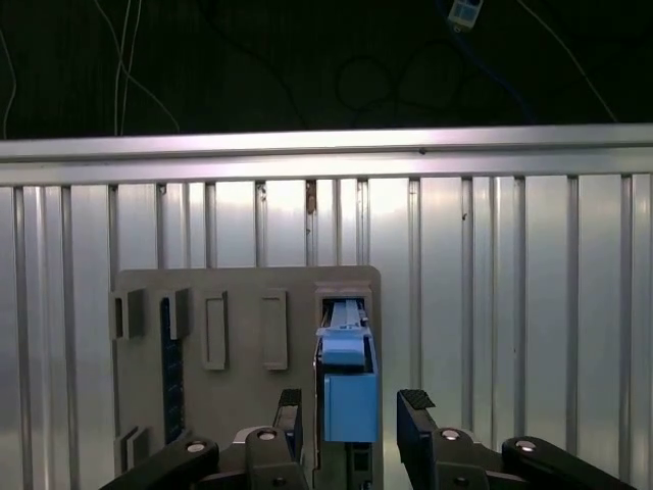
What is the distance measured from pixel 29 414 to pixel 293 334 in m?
0.23

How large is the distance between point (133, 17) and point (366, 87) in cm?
71.2

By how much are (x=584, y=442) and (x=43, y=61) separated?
5.022ft

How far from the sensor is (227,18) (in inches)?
45.15

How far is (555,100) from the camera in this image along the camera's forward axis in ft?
3.63

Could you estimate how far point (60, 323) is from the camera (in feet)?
1.07

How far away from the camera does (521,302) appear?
309 mm

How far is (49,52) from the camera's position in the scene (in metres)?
1.18

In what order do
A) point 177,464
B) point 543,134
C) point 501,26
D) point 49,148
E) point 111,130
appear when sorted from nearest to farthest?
point 177,464 → point 543,134 → point 49,148 → point 501,26 → point 111,130

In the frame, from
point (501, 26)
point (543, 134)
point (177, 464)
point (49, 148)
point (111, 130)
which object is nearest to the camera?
point (177, 464)

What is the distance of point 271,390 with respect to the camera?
0.31 m

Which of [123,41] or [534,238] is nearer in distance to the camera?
[534,238]

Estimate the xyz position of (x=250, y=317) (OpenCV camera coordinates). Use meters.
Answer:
(-0.057, 0.051, 0.309)

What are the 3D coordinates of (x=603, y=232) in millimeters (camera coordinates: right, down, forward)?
(212, -14, 304)

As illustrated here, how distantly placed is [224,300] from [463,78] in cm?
106.3

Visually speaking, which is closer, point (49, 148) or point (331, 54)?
point (49, 148)

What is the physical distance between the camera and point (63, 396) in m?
0.33

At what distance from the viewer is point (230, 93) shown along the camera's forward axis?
1.15 meters

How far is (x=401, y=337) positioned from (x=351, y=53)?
1.02 m

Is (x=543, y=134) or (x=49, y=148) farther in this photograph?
(x=49, y=148)

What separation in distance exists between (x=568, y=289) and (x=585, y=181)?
8.3 centimetres

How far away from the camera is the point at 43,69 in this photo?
118.6cm

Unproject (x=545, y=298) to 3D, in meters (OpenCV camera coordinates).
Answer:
(0.169, 0.036, 0.307)
